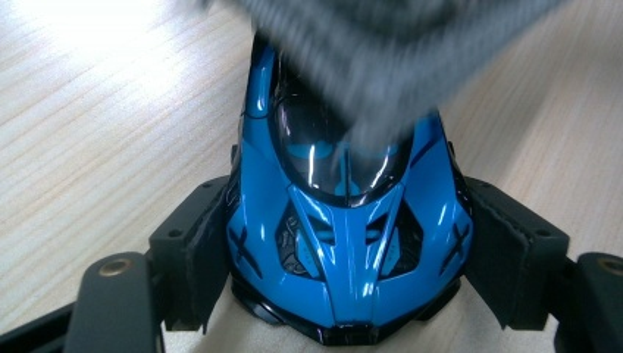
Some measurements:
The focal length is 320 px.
- does the spot at pixel 515,130 sit further than 7 cm away from the lens
A. Yes B. No
- A
- does the spot at pixel 216,280 sit further than 20 cm away from the lens
A. Yes B. No
- B
- does the glossy blue toy car near 346,243 sit further than 20 cm away from the lens
A. No B. Yes
- A
- does the spot at pixel 397,261 sit further than 20 cm away from the lens
A. Yes B. No
- B
- does the spot at pixel 322,212 sit further than 4 cm away from the lens
A. Yes B. No
- A
- does the spot at pixel 55,174 sit further than 8 cm away from the lens
A. No B. Yes
- B
